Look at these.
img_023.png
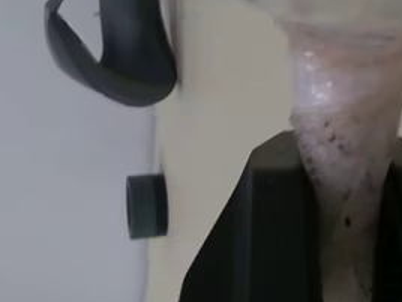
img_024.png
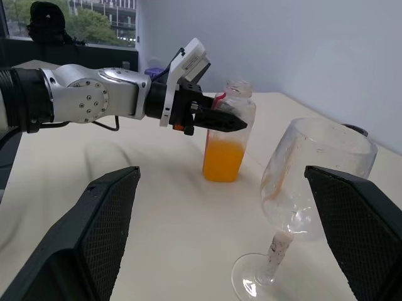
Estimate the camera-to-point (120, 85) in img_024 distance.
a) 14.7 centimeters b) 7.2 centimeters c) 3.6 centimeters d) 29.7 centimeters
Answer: d
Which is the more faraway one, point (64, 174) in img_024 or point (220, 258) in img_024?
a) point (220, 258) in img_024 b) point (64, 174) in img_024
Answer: b
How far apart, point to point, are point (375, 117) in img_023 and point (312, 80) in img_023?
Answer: 0.9 centimeters
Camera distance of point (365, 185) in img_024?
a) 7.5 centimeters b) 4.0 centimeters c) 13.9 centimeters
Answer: a
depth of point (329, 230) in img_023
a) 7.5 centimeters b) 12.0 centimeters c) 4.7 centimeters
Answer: a
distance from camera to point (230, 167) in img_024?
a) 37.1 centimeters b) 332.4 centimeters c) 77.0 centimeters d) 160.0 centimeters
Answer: a
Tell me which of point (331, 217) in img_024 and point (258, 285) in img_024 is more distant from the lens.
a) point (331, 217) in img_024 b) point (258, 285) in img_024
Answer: b
